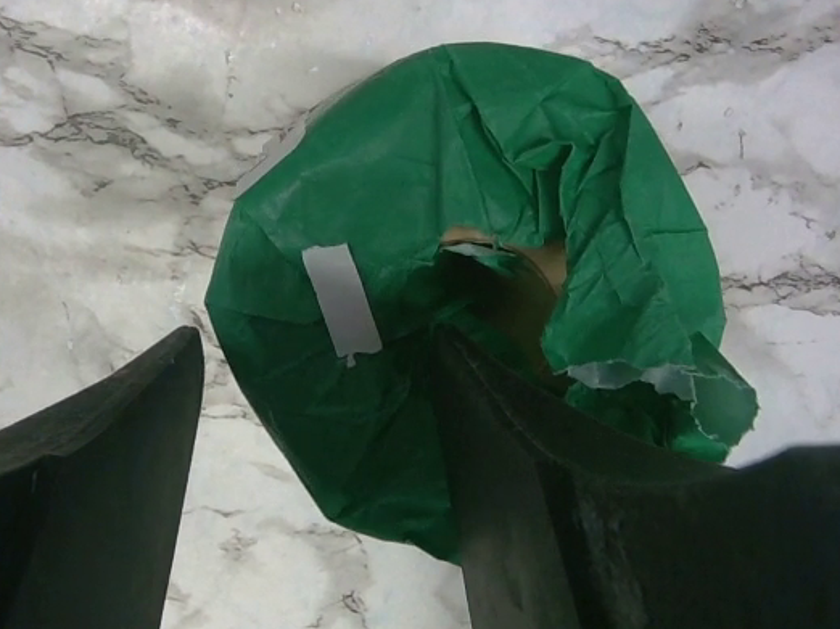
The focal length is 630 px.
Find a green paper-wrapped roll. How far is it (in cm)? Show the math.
Pixel: (520, 147)
Opposite edges: (237, 380), (695, 210)
Span in pixels = √((695 - 237)² + (380 - 210)²) = 489 px
Actual span ≈ 9.5 cm
Distance = focal length · actual span / span in pixels = 630 · 9.5 / 489 = 12.2 cm
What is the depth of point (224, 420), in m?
0.264
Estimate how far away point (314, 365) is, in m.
0.131
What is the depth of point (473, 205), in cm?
11.9
